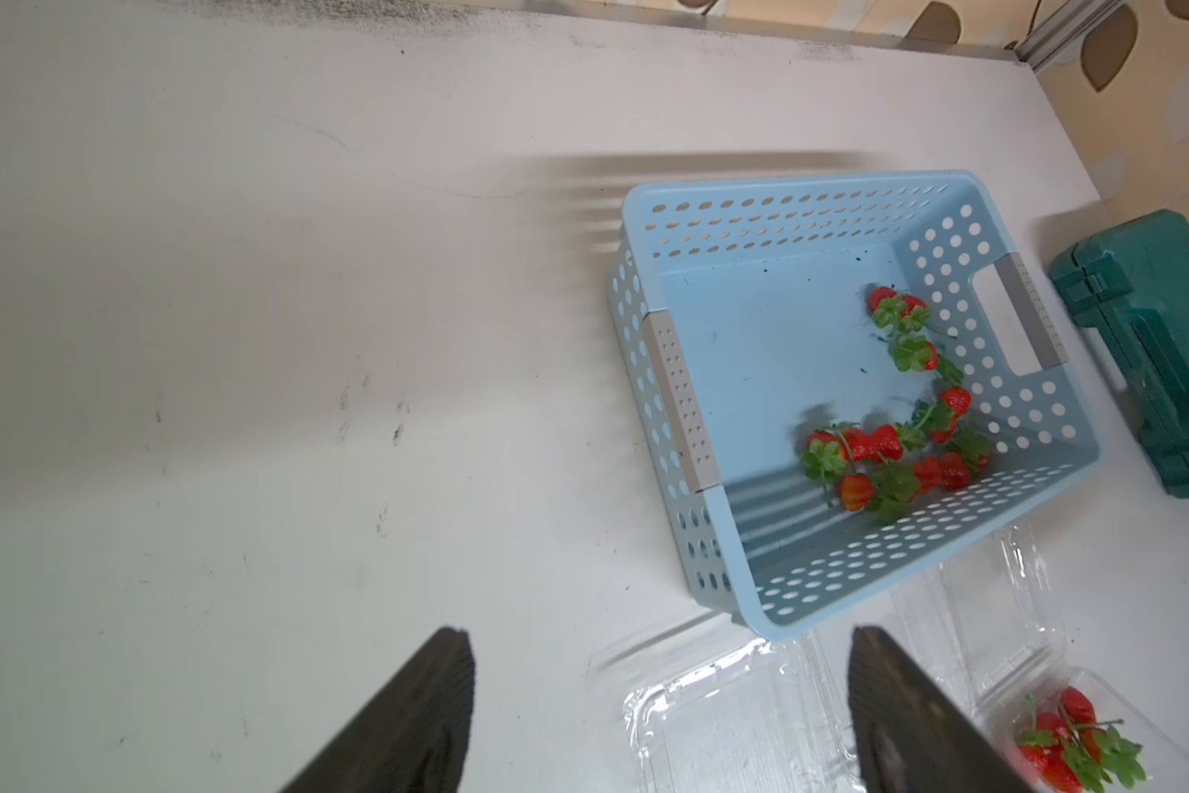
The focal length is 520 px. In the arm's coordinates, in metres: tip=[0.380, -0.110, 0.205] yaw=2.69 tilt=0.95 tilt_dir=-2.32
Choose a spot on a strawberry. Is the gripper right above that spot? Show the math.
Strawberry: at (858, 491)
Spot straight below the gripper: (515, 624)
Gap right in the image ≈ 0.206 m
Gap up in the image ≈ 0.071 m
Image right, in the arm's axes = (cos(yaw), sin(yaw)) = (cos(2.69), sin(2.69)) = (-0.900, 0.436)
Image up, in the arm's axes = (-sin(yaw), cos(yaw)) = (-0.436, -0.900)
Move = gap right × image right + gap up × image up = 0.206 × (-0.900, 0.436) + 0.071 × (-0.436, -0.900) = (-0.216, 0.026) m
Goal = tip + move = (0.380, -0.110) + (-0.216, 0.026) = (0.164, -0.084) m
Length of the move = √((-0.216)² + 0.026²) = 0.218 m
Lined up (within 0.02 m)? 0.218 ≥ 0.02, so no
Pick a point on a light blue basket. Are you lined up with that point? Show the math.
Light blue basket: at (750, 268)
Spot straight below the gripper: (515, 624)
Gap right in the image ≈ 0.141 m
Gap up in the image ≈ 0.220 m
Image right, in the arm's axes = (cos(yaw), sin(yaw)) = (cos(2.69), sin(2.69)) = (-0.900, 0.436)
Image up, in the arm's axes = (-sin(yaw), cos(yaw)) = (-0.436, -0.900)
Move = gap right × image right + gap up × image up = 0.141 × (-0.900, 0.436) + 0.220 × (-0.436, -0.900) = (-0.223, -0.137) m
Goal = tip + move = (0.380, -0.110) + (-0.223, -0.137) = (0.157, -0.247) m
Length of the move = √((-0.223)² + (-0.137)²) = 0.262 m
Lined up (within 0.02 m)? 0.262 ≥ 0.02, so no
